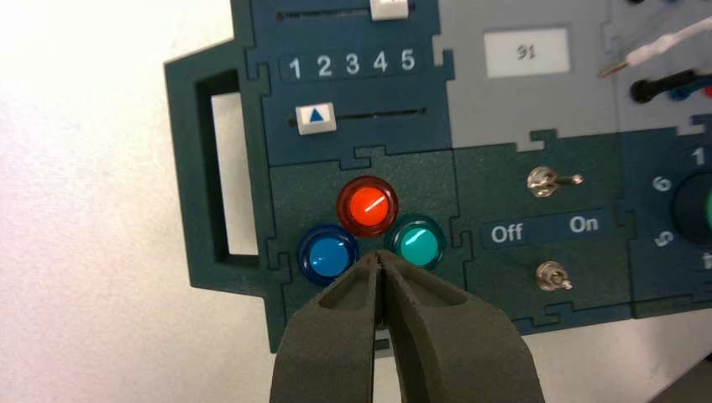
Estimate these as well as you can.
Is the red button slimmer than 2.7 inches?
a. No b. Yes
b.
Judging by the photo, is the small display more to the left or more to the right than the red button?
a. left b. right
b.
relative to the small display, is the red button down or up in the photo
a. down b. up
a.
